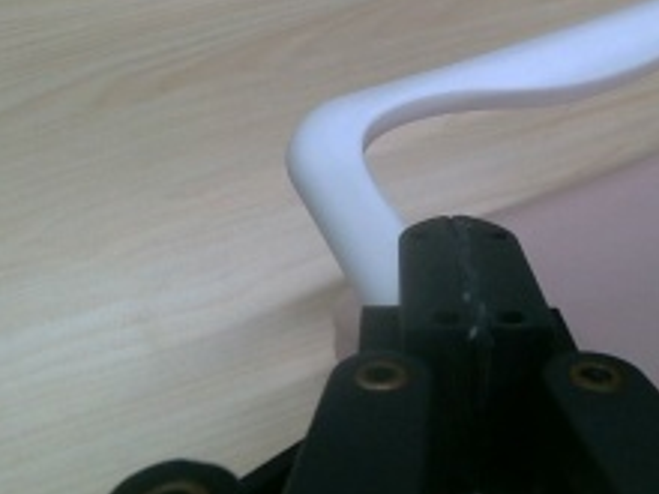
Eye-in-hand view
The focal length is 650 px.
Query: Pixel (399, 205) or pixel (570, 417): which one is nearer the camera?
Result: pixel (570, 417)
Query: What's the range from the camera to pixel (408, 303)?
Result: roughly 8.6 cm
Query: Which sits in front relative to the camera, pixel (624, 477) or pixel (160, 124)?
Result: pixel (624, 477)
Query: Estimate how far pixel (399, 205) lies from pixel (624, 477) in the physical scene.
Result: roughly 32.0 cm
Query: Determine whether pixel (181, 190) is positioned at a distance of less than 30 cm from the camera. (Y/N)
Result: N
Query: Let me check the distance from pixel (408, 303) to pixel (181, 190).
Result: roughly 29.1 cm
